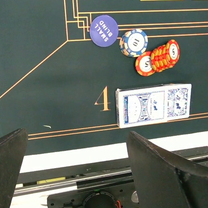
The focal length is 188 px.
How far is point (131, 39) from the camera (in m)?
0.296
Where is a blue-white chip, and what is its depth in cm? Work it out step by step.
Location: (134, 42)
Edges: (135, 29), (135, 56)
Span in pixels = 56 - 29 = 27 px
Physical span ≈ 4.2 cm
Depth = focal length * physical span / span in pixels = 188 * 4.2 / 27 = 29.2 cm
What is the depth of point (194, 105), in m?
0.366
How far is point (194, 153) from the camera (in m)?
0.400
